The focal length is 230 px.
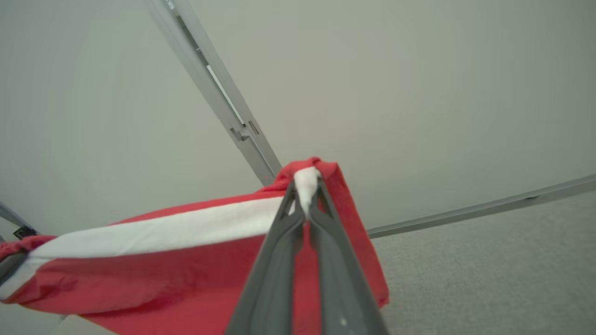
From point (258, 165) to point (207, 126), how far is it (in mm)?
153

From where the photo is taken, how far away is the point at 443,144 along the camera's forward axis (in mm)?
504

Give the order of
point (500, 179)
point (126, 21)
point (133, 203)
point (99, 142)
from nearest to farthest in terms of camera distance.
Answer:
1. point (126, 21)
2. point (500, 179)
3. point (99, 142)
4. point (133, 203)

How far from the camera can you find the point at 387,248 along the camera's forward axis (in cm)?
28.3

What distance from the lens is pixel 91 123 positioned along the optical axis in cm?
56.2

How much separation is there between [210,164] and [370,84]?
426 millimetres

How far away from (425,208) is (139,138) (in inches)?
29.57

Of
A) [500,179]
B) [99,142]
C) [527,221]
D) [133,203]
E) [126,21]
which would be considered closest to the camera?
[527,221]

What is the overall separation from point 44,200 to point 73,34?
0.590 m

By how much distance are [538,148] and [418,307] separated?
0.529 m

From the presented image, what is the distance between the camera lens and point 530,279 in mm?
189

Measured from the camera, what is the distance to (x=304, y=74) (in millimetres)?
458

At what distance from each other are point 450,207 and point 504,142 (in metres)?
0.193

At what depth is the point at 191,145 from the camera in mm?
571

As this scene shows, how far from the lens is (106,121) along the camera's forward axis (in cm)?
55.5

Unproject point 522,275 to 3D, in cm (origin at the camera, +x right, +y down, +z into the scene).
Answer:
(19.7, 9.6, 19.4)

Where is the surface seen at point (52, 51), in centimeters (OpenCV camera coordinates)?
(-52.8, -24.8, 46.4)

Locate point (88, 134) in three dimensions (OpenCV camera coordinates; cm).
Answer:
(-54.0, -8.4, 57.7)

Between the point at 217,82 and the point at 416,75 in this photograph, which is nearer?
the point at 416,75

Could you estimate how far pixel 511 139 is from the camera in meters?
0.483

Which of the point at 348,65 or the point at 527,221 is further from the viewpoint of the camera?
the point at 348,65

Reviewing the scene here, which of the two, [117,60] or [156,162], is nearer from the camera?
[117,60]

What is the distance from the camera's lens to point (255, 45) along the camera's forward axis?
441 mm
